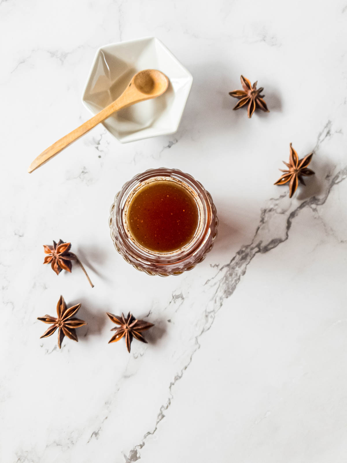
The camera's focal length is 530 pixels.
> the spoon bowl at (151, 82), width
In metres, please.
0.023 metres
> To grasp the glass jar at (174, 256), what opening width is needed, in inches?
2.6 inches
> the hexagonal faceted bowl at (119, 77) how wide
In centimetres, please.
7.2 centimetres
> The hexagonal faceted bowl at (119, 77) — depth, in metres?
0.347 metres
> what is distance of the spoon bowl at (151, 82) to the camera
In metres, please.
0.341 metres
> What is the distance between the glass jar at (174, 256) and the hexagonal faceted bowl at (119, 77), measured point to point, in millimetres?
123 millimetres
